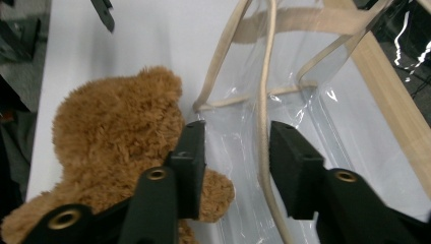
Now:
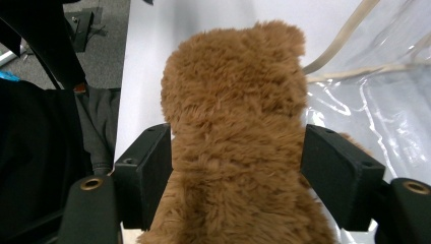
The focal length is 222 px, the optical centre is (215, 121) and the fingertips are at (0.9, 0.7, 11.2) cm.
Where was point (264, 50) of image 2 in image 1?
[137, 100]
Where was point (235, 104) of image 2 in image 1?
[104, 153]
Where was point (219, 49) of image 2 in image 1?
[93, 104]
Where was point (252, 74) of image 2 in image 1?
[118, 127]
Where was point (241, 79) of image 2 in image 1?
[107, 133]
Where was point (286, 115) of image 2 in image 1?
[150, 158]
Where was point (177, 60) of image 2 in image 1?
[59, 113]
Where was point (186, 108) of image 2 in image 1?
[65, 158]
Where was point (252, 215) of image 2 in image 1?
out of view
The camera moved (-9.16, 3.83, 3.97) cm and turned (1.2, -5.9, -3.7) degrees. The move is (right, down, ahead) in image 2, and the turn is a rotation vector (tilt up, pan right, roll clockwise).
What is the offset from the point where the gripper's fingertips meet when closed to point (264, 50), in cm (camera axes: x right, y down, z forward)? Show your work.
Match in image 1: (137, 100)
Lens distortion: small
Without the rotation = (137, 100) rotated by (-1.2, 5.9, 3.7) degrees = (163, 101)
Disparity in x = 163 - 264 = -101 px
Pixels from centre = 163 - 215 = -52 px
Depth = (focal length * move right - pixels from centre * move ahead) / disparity = (222 * (-9.16) - (-52) * 3.97) / (-101) = (-2033.52 - (-206.44)) / (-101) = -1827.08 / (-101) = 18.1 cm
Right of the camera = (x - centre x) * depth / focal length = (264 - 215) * 18.1 / 222 = 4.0 cm
Down from the camera = (y - centre y) * depth / focal length = (50 - 121) * 18.1 / 222 = -5.8 cm
Offset = (right, down, depth) - fingertips = (4.0, -5.8, 18.1) - (0.9, 0.7, 11.2) = (3.1, -6.5, 6.9) cm
Between the fingers? no
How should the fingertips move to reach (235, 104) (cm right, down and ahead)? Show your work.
Match in image 1: (104, 153)
Lens distortion: small
Without the rotation = (104, 153) rotated by (-1.2, 5.9, 3.7) degrees = (129, 150)
Disparity in x = 129 - 235 = -106 px
Pixels from centre = 129 - 215 = -86 px
Depth = (focal length * move right - pixels from centre * move ahead) / disparity = (222 * (-9.16) - (-86) * 3.97) / (-106) = (-2033.52 - (-341.42)) / (-106) = -1692.1 / (-106) = 16.0 cm
Right of the camera = (x - centre x) * depth / focal length = (235 - 215) * 16.0 / 222 = 1.4 cm
Down from the camera = (y - centre y) * depth / focal length = (104 - 121) * 16.0 / 222 = -1.2 cm
Offset = (right, down, depth) - fingertips = (1.4, -1.2, 16.0) - (0.9, 0.7, 11.2) = (0.5, -1.9, 4.8) cm
Between the fingers? no
